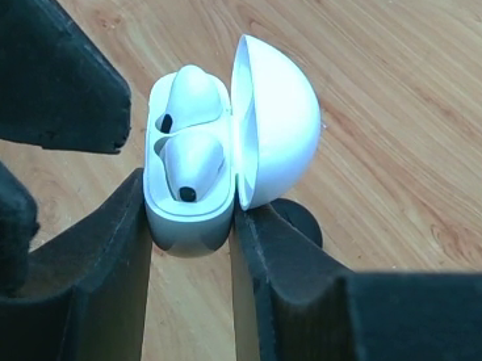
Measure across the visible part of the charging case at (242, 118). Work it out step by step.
Physical size ≈ 4.5 cm
Opposite edges: (144, 201), (300, 70)
Size in the image = √((300 − 144)² + (201 − 70)²) = 204 px
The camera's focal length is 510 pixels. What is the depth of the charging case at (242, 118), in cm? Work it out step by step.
Distance from the camera = focal length × physical size ÷ size in the image = 510 × 4.5 ÷ 204 = 11.2 cm
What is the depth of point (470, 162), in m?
0.353
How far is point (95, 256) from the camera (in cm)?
8.5
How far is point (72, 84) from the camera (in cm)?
9.5
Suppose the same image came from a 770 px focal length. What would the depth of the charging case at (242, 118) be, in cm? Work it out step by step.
Distance from the camera = focal length × physical size ÷ size in the image = 770 × 4.5 ÷ 204 = 17.0 cm
